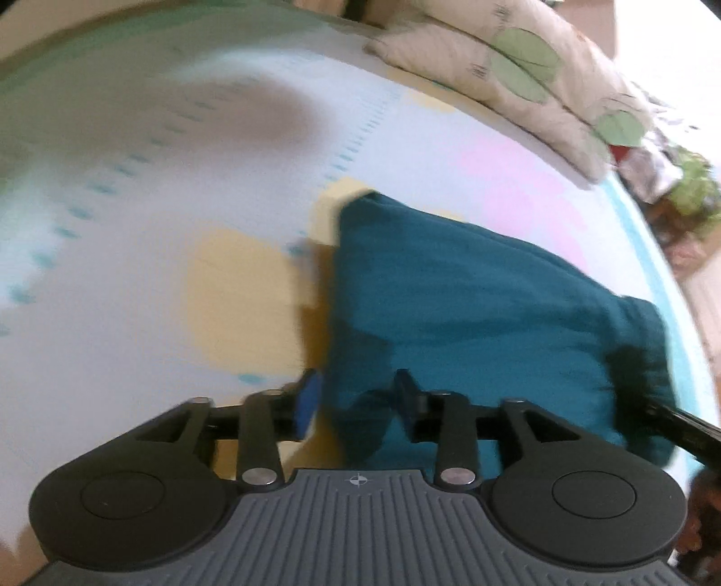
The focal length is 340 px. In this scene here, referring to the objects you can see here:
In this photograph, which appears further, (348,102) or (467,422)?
(348,102)

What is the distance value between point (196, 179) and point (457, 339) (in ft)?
0.61

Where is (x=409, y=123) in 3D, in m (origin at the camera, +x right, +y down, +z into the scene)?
(0.065, -0.209, 0.355)

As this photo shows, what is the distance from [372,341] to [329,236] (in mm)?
84

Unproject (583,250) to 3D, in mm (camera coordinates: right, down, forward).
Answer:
(290, -62, 347)

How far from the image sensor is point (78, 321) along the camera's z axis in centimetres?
11.7

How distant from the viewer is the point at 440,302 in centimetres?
15.7

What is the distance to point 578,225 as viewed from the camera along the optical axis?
0.39 meters

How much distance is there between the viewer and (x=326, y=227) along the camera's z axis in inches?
8.14

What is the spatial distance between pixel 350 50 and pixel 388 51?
2.83 inches

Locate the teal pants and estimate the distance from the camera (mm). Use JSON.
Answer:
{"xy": [473, 307], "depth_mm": 160}

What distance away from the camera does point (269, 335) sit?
15.6 cm

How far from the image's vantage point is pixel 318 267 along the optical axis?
18.7 cm

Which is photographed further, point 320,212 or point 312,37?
point 312,37

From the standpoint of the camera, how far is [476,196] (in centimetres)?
30.4

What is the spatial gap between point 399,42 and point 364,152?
0.37m

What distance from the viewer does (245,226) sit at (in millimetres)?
185

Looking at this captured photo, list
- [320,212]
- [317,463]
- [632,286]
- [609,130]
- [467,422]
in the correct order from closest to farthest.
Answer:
[467,422]
[317,463]
[320,212]
[632,286]
[609,130]
